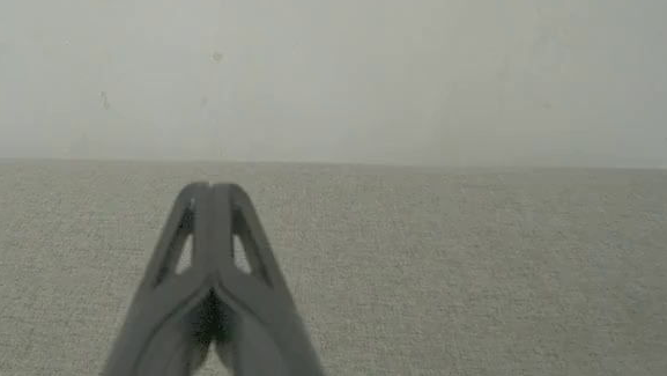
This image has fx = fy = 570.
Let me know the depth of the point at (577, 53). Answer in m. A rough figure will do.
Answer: 0.55 meters
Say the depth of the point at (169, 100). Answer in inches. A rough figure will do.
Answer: 22 inches
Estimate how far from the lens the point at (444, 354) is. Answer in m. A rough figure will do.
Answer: 0.29 meters
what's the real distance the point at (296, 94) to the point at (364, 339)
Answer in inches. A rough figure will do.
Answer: 13 inches
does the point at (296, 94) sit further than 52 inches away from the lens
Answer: no
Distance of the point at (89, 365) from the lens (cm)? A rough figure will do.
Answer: 25 centimeters
